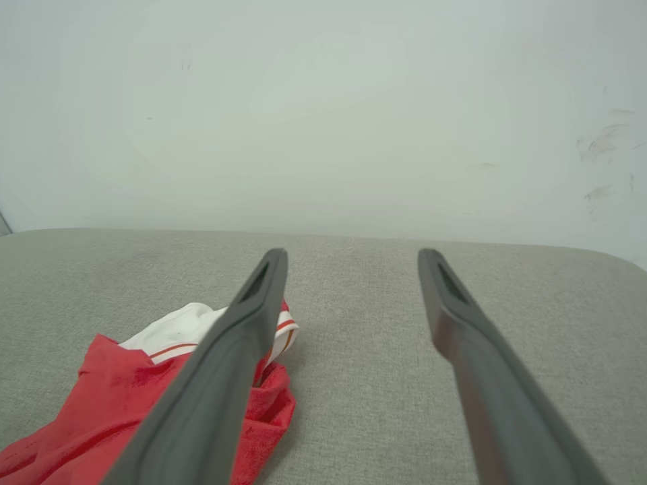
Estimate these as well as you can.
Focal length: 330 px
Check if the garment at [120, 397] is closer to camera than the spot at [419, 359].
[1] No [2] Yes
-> [2] Yes
